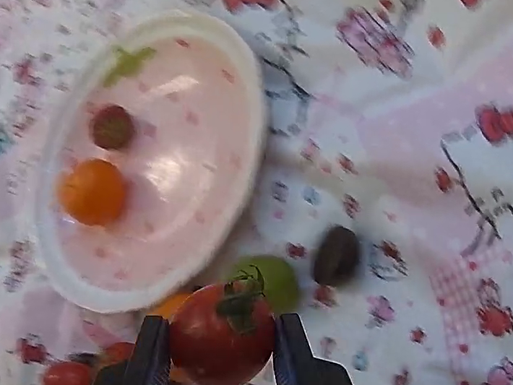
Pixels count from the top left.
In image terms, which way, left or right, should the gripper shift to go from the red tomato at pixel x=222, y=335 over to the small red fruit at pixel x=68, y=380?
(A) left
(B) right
A

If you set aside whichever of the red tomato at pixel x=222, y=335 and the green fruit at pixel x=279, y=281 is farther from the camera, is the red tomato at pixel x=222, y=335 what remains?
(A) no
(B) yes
B

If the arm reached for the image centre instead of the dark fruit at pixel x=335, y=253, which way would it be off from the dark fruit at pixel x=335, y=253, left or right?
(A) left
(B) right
A

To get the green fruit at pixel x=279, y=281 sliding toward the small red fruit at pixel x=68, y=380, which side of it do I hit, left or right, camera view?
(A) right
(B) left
A

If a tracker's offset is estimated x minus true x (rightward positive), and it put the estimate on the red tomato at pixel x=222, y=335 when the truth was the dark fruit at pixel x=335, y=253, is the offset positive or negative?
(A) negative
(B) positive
A

